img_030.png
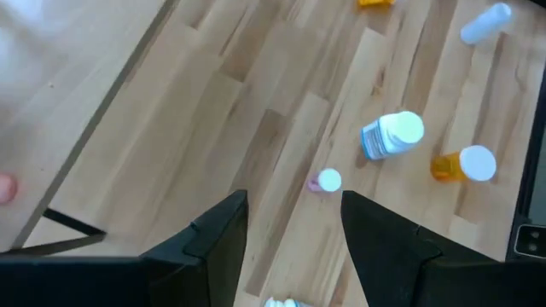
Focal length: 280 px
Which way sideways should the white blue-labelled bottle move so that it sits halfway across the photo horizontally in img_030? Left
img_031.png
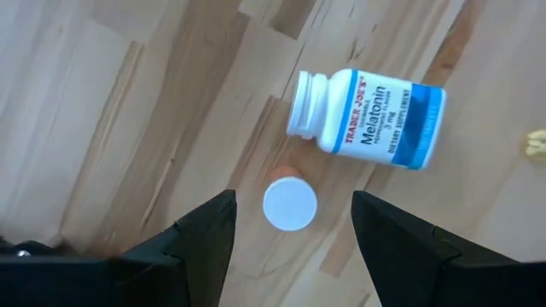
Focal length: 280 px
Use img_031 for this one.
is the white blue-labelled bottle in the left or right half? Right
